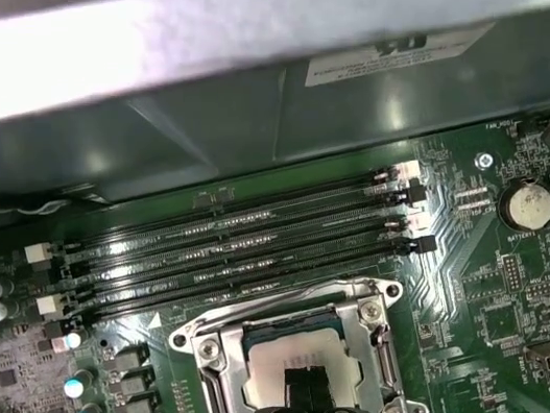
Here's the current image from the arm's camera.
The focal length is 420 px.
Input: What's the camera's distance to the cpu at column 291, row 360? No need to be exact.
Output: 17cm.
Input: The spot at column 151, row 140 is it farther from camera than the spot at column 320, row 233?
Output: No.
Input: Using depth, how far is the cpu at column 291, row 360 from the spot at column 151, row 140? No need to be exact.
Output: 11cm.
